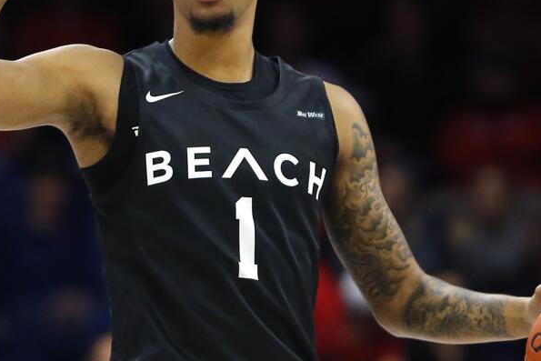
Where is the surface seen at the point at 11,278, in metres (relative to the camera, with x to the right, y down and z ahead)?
(-1.59, 0.60, 22.00)

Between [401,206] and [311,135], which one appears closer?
[311,135]

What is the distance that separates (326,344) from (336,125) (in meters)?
11.8

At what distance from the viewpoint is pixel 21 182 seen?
2236cm

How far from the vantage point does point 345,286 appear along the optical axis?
72.9 ft

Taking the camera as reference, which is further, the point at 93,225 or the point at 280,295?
the point at 93,225

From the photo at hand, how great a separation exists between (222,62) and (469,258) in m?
12.7

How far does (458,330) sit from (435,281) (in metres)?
0.26

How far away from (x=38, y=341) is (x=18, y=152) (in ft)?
7.06

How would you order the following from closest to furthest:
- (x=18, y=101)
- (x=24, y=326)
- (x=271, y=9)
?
(x=18, y=101), (x=24, y=326), (x=271, y=9)

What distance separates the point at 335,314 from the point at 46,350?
1.76 metres

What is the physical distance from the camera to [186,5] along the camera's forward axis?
9.27m

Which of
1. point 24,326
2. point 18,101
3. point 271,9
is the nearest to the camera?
point 18,101

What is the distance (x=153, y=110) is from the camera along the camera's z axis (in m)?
9.07

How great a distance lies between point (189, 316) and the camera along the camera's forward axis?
876 cm

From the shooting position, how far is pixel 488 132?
2404 centimetres

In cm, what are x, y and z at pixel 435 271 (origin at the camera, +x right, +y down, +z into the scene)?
(99, 55, 2159)

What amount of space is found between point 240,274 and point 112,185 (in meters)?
0.41

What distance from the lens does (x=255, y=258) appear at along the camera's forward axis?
29.3 feet

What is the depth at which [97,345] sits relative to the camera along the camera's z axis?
65.0 ft

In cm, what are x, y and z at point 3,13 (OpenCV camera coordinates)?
(-187, -117, 2496)

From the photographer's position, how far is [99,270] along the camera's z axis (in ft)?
72.6
